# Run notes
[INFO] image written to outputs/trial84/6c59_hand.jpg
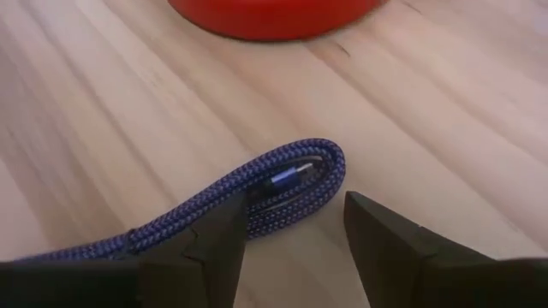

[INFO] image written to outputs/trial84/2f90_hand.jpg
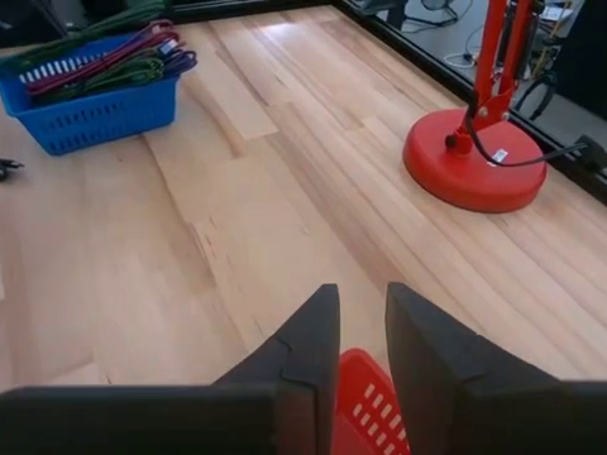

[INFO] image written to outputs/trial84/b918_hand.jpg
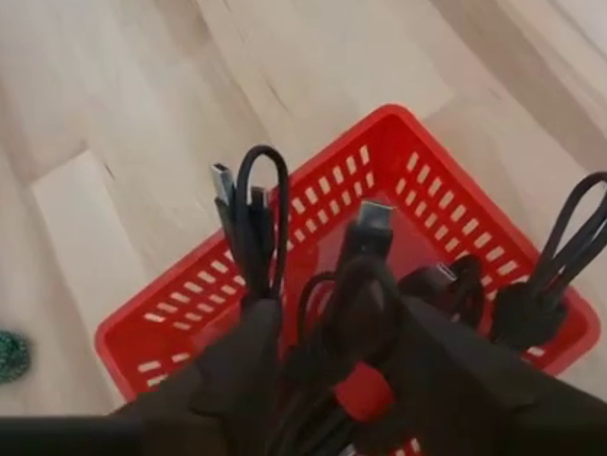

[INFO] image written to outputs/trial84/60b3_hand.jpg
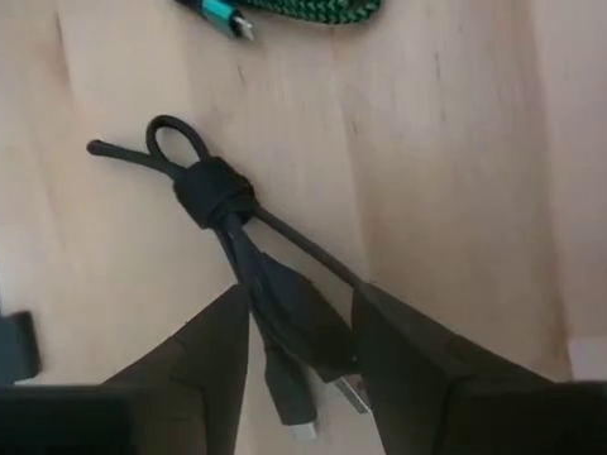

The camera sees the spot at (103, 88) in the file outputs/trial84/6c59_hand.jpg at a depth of 136 mm.
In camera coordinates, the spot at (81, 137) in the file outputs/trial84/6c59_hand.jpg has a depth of 129 mm.
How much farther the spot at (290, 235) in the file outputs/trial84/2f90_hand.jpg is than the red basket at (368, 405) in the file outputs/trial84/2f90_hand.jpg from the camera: 129 mm.
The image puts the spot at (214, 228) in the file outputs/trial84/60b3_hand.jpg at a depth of 116 mm.
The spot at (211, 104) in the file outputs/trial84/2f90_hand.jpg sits 492 mm from the camera.
